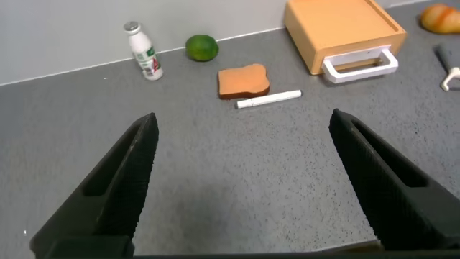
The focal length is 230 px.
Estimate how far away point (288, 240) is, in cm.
36.5
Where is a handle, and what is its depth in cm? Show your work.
Pixel: (381, 52)
Opposite edges: (324, 71), (395, 58)
Size in the image = sqrt((395 - 324)^2 + (71 - 58)^2) = 72 px
Actual size: about 15.2 cm
Distance = focal length * actual size / size in the image = 230 * 15.2 / 72 = 48.6 cm
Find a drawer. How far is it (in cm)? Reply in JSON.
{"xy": [346, 33], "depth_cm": 51.0}
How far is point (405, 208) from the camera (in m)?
0.069
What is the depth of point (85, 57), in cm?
64.0
